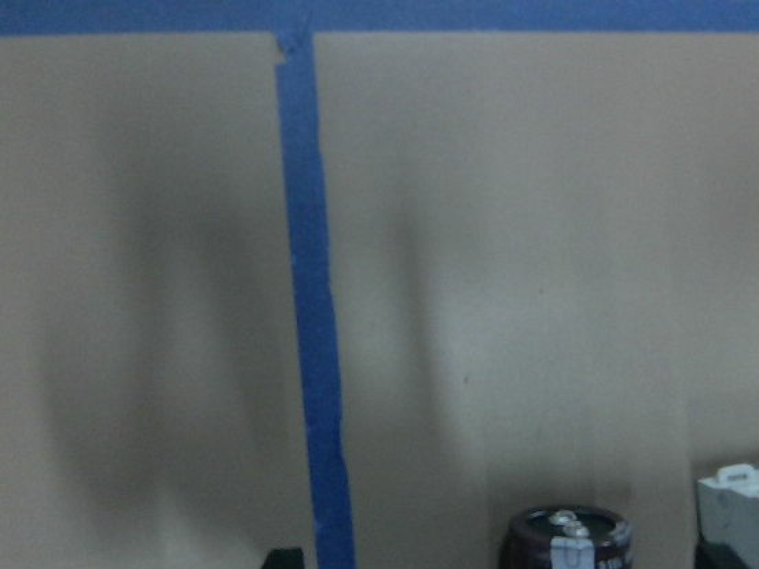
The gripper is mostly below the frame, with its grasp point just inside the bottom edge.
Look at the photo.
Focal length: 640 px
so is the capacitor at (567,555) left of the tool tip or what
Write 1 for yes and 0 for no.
0

